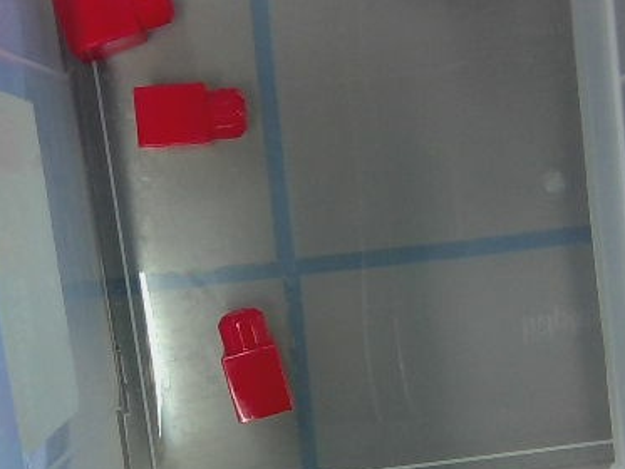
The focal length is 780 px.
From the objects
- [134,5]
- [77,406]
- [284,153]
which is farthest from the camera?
[284,153]

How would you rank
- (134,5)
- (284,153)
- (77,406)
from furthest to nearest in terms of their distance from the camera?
(284,153), (134,5), (77,406)

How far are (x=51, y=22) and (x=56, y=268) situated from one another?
0.464 feet

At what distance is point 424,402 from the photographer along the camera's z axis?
1.485ft

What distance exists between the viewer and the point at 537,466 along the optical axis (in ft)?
1.505

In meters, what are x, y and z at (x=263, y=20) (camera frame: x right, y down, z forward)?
(-0.027, -0.116, 0.435)

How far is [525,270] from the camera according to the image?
45.5 cm

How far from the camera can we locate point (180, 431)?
1.437ft

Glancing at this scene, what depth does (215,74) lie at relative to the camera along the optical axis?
0.434 metres

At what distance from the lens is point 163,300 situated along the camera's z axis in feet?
1.429

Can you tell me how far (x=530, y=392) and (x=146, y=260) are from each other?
0.764ft

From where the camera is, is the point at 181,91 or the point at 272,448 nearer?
the point at 181,91

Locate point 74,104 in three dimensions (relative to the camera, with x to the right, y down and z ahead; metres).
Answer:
(-0.132, -0.072, 0.427)

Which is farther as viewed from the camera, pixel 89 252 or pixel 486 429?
pixel 486 429

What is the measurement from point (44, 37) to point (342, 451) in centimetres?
28.1

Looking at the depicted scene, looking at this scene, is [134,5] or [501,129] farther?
[501,129]

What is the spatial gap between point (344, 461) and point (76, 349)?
173mm

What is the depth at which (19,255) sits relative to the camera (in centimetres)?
31.6

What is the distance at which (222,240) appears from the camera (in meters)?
0.438

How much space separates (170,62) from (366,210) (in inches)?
5.36

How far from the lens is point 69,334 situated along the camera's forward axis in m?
0.365

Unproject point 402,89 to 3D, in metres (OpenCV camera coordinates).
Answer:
(0.049, -0.080, 0.444)

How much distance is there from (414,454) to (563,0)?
26.5cm
